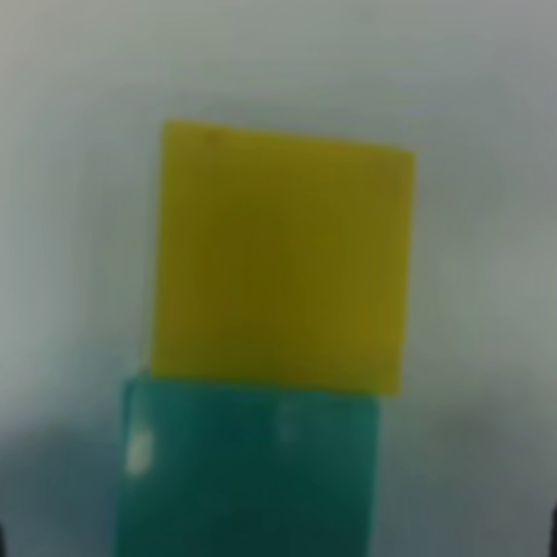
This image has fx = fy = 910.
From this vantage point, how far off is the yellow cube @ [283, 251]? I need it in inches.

5.5 in, roughly.

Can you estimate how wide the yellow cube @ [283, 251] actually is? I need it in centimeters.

3.8 cm, roughly.

